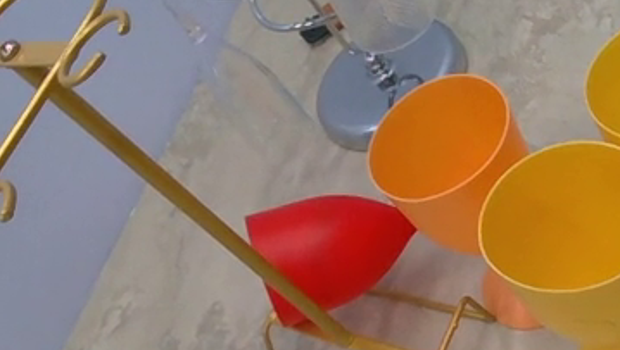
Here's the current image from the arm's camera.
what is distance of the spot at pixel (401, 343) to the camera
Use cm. About 52.6 centimeters
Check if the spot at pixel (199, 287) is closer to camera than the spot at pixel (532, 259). No
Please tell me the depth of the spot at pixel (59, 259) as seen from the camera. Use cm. About 75.4 centimeters
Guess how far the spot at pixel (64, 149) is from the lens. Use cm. About 76.9 centimeters
